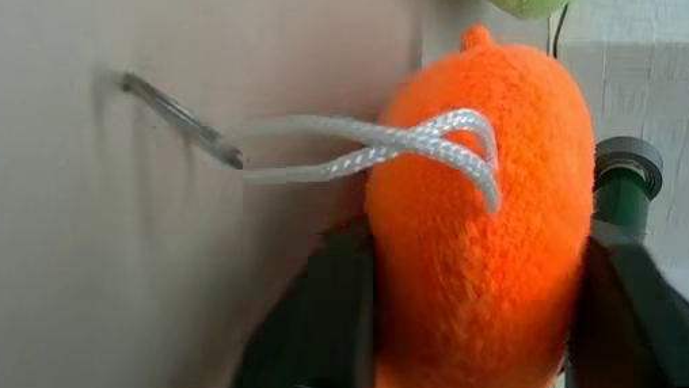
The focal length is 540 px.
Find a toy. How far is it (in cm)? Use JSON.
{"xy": [478, 286], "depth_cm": 7.3}
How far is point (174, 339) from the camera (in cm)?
7.9
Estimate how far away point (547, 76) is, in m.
0.09
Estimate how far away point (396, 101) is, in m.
0.10
